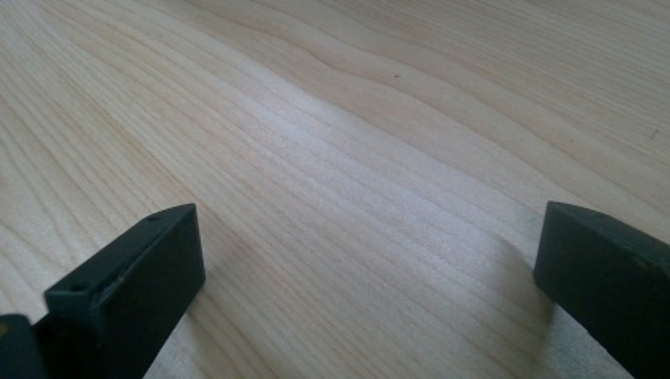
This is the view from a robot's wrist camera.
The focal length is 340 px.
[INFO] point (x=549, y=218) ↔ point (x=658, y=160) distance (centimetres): 8
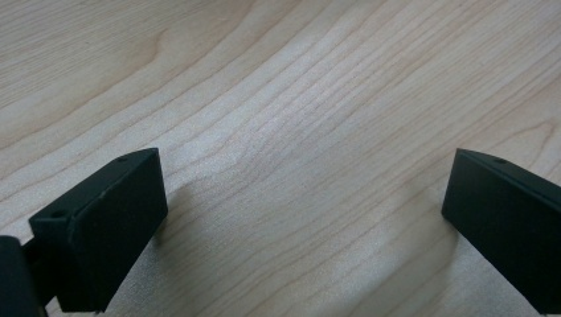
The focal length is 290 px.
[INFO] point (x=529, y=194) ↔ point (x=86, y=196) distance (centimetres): 11
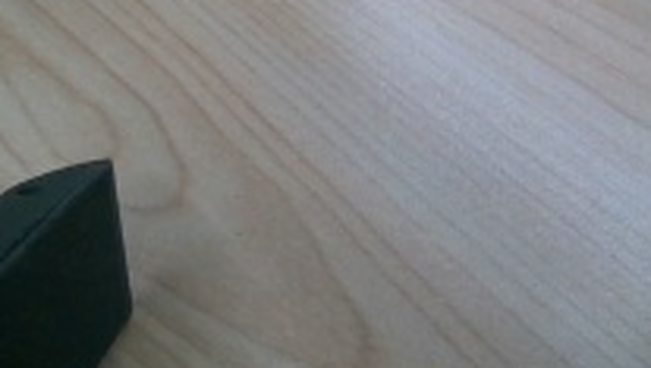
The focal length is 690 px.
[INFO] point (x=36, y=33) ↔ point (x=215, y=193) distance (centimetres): 5
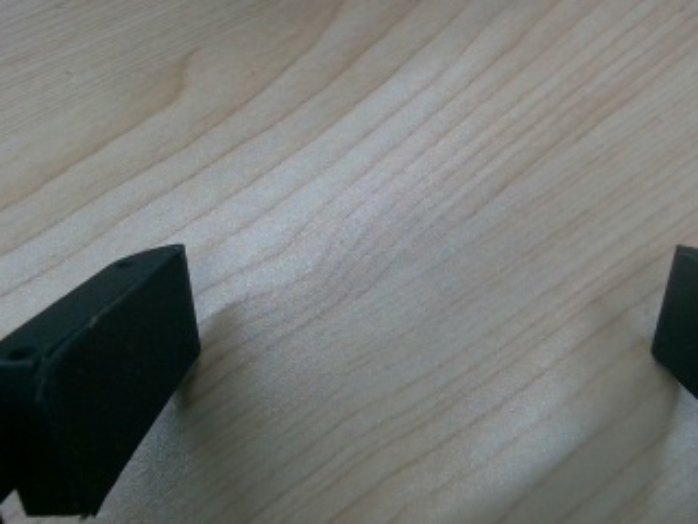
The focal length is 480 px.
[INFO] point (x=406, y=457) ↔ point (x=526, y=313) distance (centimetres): 5
